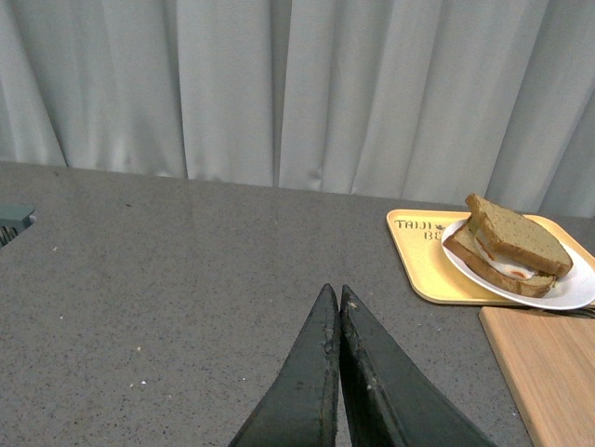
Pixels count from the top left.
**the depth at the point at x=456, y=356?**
That's 41.2cm.

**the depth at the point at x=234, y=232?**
That's 59.7cm.

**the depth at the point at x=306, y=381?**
That's 6.4cm.

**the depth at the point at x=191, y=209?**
That's 64.9cm.

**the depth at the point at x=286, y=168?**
That's 70.1cm.

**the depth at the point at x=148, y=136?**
That's 70.7cm.

